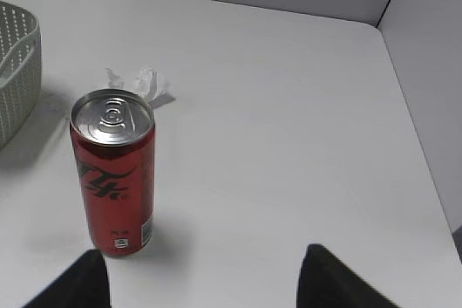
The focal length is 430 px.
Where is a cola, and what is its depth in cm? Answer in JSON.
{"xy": [113, 173], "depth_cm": 29.0}
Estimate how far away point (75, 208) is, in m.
0.408
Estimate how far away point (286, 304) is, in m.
0.370
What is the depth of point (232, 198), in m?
0.436
